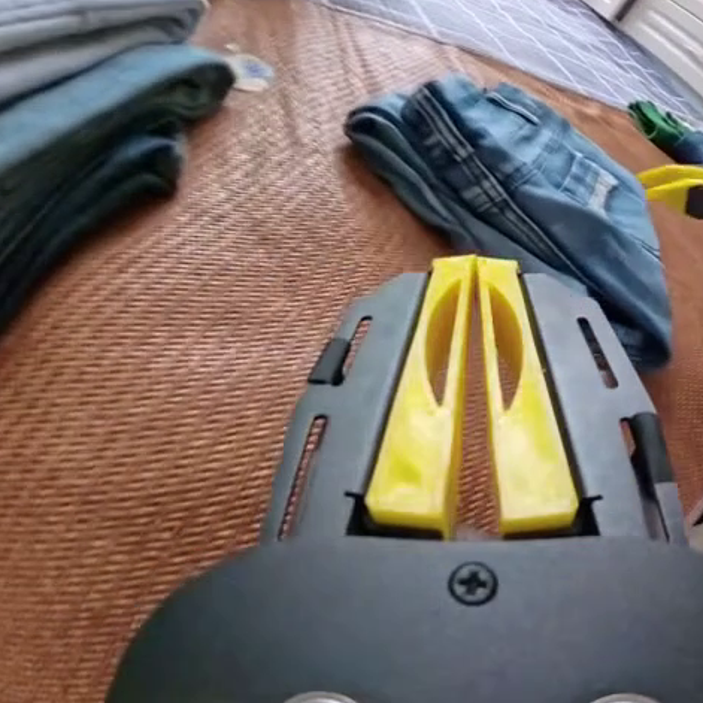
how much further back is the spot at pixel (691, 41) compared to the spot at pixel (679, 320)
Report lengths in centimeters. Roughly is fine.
67 cm
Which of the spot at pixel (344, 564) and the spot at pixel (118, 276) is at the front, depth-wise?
the spot at pixel (344, 564)
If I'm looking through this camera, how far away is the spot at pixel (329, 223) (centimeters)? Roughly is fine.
27 cm
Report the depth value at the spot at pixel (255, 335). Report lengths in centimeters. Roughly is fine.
21 cm
